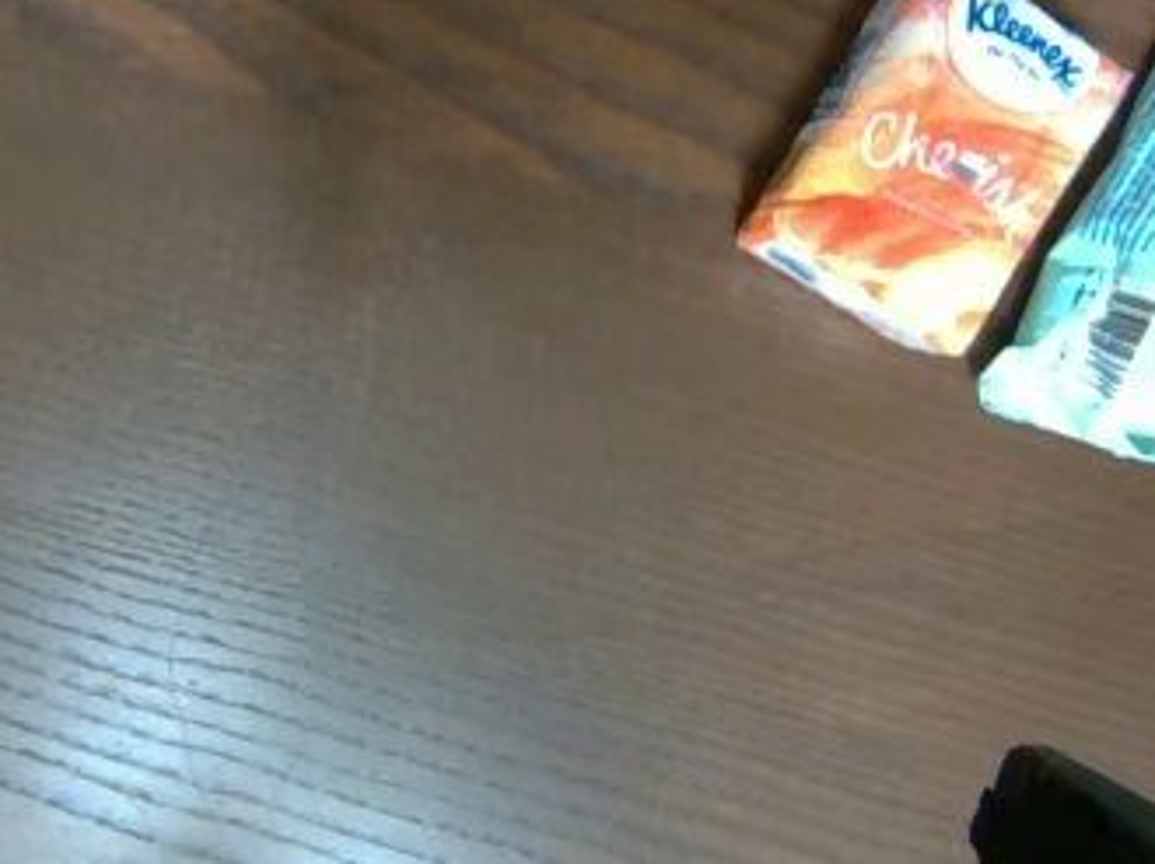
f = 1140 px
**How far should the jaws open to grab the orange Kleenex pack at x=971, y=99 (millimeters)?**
54 millimeters.

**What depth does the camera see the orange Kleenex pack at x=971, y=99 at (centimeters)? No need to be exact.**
24 centimeters.

